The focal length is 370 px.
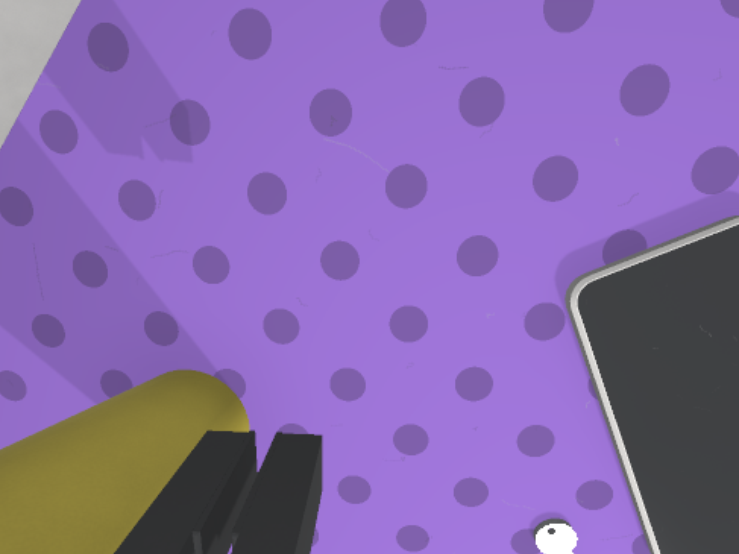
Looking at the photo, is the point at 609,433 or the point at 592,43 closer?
the point at 592,43

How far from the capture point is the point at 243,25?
0.149m

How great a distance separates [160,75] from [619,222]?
19.2 cm

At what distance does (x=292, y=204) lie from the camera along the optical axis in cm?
15.7

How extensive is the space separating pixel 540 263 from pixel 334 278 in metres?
0.087

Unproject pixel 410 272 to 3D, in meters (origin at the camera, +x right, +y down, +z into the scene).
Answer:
(0.017, -0.001, 0.158)

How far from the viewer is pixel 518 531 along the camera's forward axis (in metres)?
0.173

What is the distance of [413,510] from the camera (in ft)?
0.578

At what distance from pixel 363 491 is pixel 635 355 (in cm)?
13.9

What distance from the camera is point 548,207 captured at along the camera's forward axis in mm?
149

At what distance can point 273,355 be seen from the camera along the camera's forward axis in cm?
16.9

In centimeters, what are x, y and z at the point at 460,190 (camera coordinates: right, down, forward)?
(3.6, -3.4, 15.1)

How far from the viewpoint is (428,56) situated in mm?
145

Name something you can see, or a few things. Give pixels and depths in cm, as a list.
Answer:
- key [563, 548]: 16.9 cm
- phone [706, 395]: 14.7 cm
- cup [37, 521]: 7.8 cm

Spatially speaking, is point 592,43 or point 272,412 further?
point 272,412

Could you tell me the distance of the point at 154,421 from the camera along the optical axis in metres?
0.126
